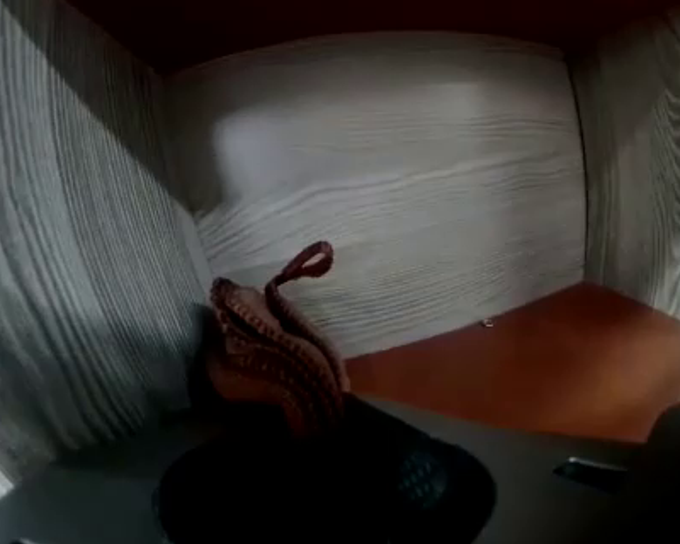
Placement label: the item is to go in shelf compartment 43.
[request] How far away from the viewer does the back panel at (407, 203) sit? Answer in cm.
[reply] 15.8
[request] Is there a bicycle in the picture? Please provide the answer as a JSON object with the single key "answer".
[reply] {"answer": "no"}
[request] What is the depth value of the point at (272, 340)? Answer in cm.
[reply] 9.2
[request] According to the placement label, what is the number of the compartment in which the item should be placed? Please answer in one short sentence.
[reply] The item should be placed in compartment 43.
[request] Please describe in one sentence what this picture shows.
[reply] The picture shows the inside of a dimly lit compartment with grey wood-grain walls and a reddish-brown base, with a brown item that has a loop at its top standing near the left side behind dark gripper parts.
[request] How far away does point (252, 85) sit from the point where this was shot? Answer in cm.
[reply] 12.4
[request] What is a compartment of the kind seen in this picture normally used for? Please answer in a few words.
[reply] Storing or displaying items
